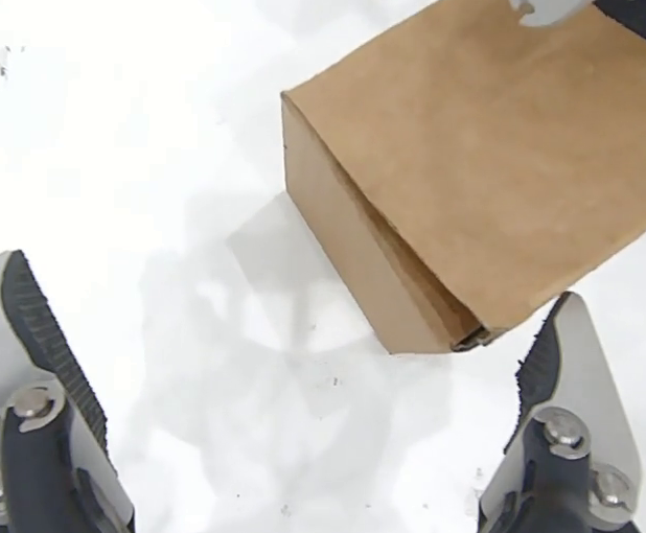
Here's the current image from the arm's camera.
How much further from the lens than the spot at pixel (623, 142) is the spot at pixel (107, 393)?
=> Relative to the spot at pixel (623, 142), the spot at pixel (107, 393) is further back by 6.3 cm.
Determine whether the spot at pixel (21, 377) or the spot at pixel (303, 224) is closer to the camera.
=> Between the spot at pixel (21, 377) and the spot at pixel (303, 224), the one closer to the camera is the spot at pixel (21, 377).
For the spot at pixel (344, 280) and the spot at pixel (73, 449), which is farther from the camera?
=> Between the spot at pixel (73, 449) and the spot at pixel (344, 280), the one that lies farther from the camera is the spot at pixel (344, 280).
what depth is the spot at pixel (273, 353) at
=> The photo places the spot at pixel (273, 353) at a depth of 19.6 cm.
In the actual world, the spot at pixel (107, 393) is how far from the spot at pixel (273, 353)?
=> The distance from the spot at pixel (107, 393) to the spot at pixel (273, 353) is 6.6 cm.
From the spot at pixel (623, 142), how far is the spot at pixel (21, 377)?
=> Measured point to point, the spot at pixel (623, 142) and the spot at pixel (21, 377) are 13.9 cm apart.
